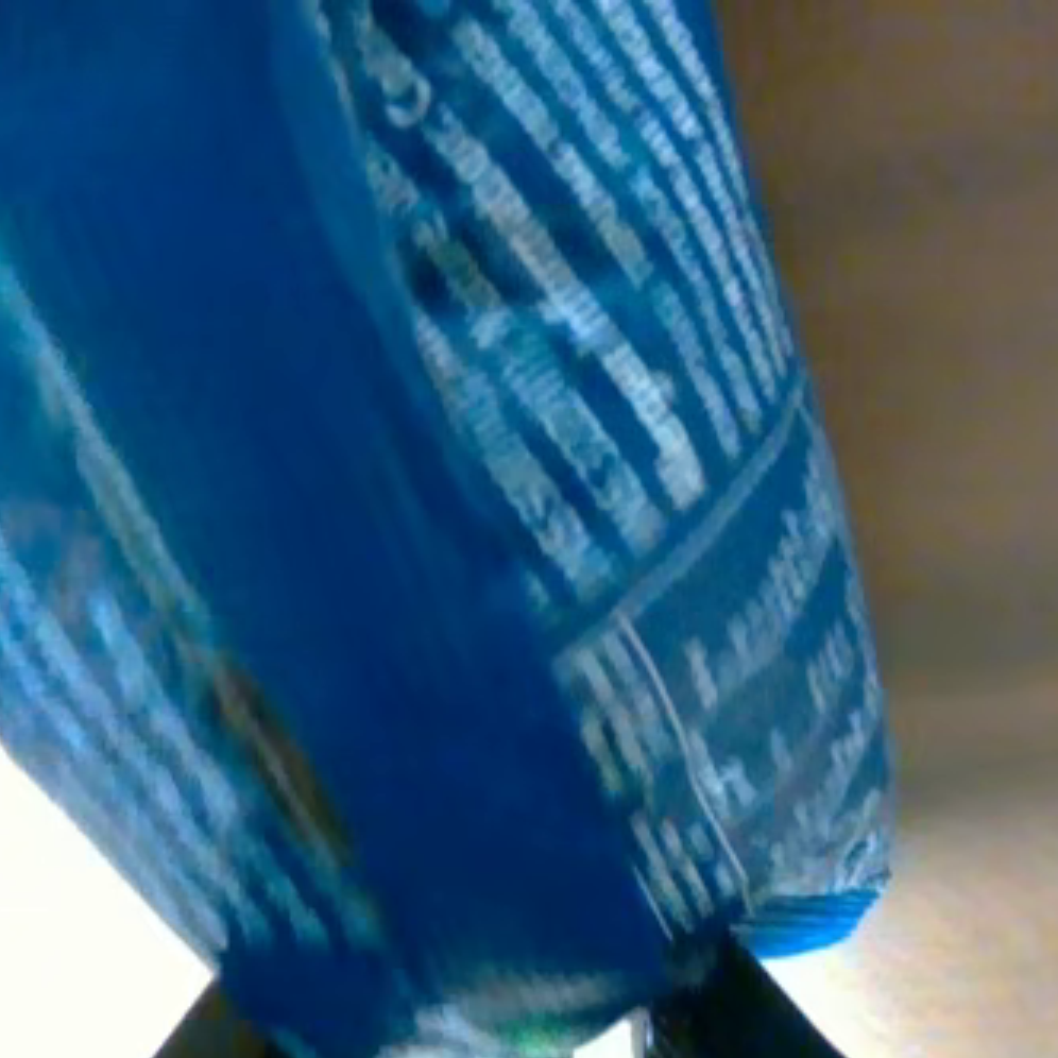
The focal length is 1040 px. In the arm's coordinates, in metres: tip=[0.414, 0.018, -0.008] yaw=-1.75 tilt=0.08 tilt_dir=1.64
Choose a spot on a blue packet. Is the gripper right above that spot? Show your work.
Blue packet: pixel (336, 658)
Where the gripper would land: (460, 918)
Offset right in the image ≈ -0.004 m
Offset up in the image ≈ 0.045 m
Image right, in the arm's axes = (cos(yaw), sin(yaw)) = (cos(-1.75), sin(-1.75)) = (-0.178, -0.984)
Image up, in the arm's axes = (-sin(yaw), cos(yaw)) = (0.984, -0.178)
Move = offset right * image right + offset up * image up = -0.004 * (-0.178, -0.984) + 0.045 * (0.984, -0.178) = (0.045, -0.004) m
Target = tip + move = (0.414, 0.018) + (0.045, -0.004) = (0.459, 0.014) m
Distance to move = sqrt(0.045^2 + (-0.004)^2) = 0.045 m
Lined up (within 0.02 m)? 0.045 >= 0.02, so no
